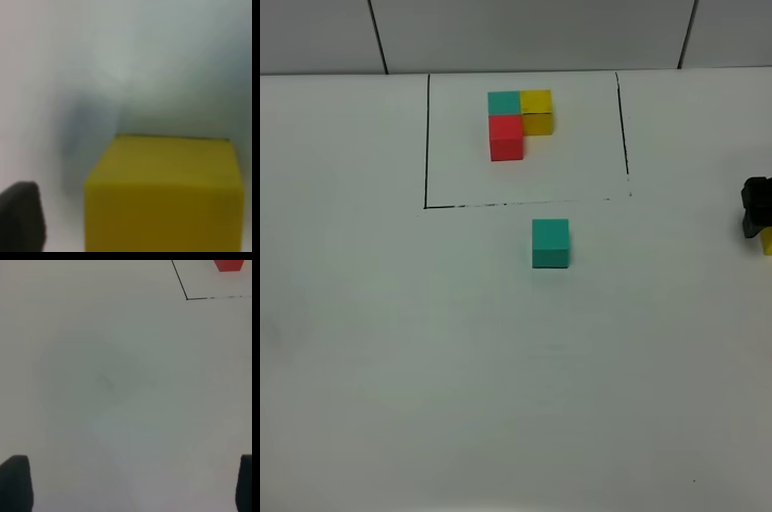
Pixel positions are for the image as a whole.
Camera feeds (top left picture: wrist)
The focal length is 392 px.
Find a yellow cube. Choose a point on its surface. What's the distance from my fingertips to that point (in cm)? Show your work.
Where the fingertips would meet: at (191, 195), depth: about 12.0 cm
Yellow cube: at (163, 190), depth: about 9.0 cm
Ahead = object depth - fingertip depth = 9.0 - 12.0 = -3.0 cm
Right of the fingertips: about -0.7 cm
Down from the fingertips: about -0.9 cm
Straight-line distance = sqrt(ahead^2 + right^2 + down^2) = sqrt((-3.0)^2 + (-0.7)^2 + (-0.9)^2) = 3.2 cm
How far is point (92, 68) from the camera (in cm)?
13.0
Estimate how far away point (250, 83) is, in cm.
13.0
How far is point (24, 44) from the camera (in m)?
0.13
